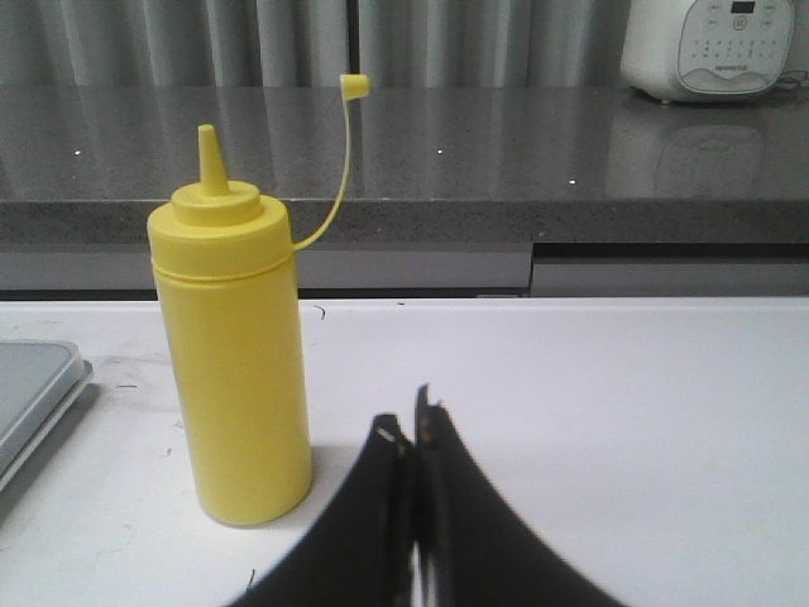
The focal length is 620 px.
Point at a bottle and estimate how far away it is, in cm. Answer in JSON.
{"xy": [220, 240], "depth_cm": 26.2}
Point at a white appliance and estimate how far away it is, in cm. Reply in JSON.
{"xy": [689, 49], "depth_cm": 80.5}
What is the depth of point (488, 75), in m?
1.08
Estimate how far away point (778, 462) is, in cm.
37.3
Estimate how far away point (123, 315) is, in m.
0.54
